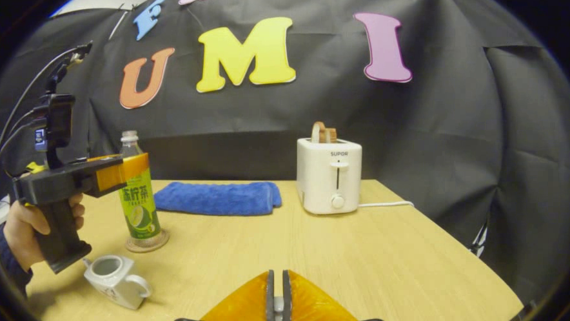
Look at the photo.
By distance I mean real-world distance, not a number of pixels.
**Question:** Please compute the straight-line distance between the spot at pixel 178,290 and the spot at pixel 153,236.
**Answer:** It comes to 14.1 centimeters.

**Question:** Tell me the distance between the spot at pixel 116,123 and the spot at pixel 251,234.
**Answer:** I get 88.0 centimeters.

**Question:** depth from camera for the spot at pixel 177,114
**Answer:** I'd estimate 70.1 centimeters.

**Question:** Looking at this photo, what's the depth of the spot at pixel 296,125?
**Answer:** That's 64.2 centimeters.

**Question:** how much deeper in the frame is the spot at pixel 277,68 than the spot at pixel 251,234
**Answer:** Close to 24.7 centimeters.

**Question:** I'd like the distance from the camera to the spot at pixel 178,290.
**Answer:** I'd say 19.8 centimeters.

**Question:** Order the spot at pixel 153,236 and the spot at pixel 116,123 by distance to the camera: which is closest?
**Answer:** The spot at pixel 153,236, it seems.

